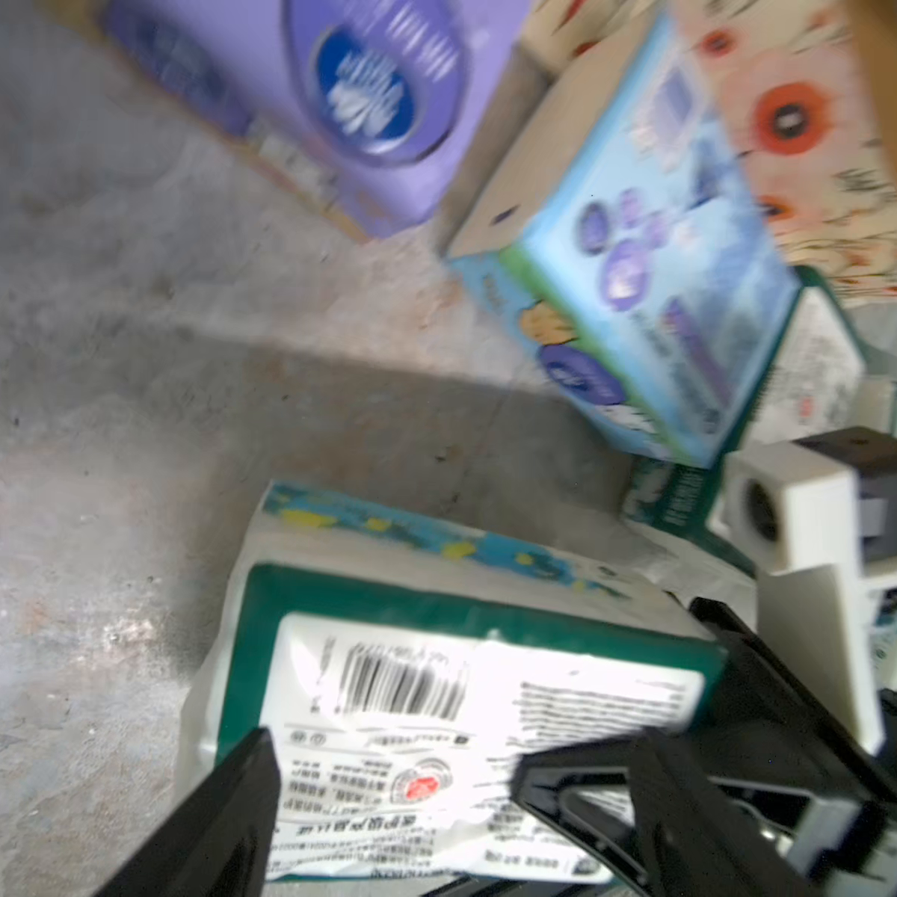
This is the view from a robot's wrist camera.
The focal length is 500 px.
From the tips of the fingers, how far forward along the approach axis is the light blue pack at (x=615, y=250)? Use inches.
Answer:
That'd be 4.7 inches.
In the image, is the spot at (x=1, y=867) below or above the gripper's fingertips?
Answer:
The spot at (x=1, y=867) appears below the gripper's fingertips in the image.
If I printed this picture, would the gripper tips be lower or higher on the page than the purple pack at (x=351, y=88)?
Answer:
In the picture, the gripper tips appear lower than the purple pack at (x=351, y=88).
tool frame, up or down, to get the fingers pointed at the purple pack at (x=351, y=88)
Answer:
You'd move up.
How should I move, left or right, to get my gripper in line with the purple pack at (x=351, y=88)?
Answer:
Left, I think.
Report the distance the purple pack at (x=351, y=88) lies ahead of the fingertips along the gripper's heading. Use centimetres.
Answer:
Approx. 8.4 centimetres.
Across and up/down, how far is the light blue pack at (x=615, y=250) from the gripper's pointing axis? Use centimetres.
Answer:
You'd move 5.5 centimetres right and 7.0 centimetres up.
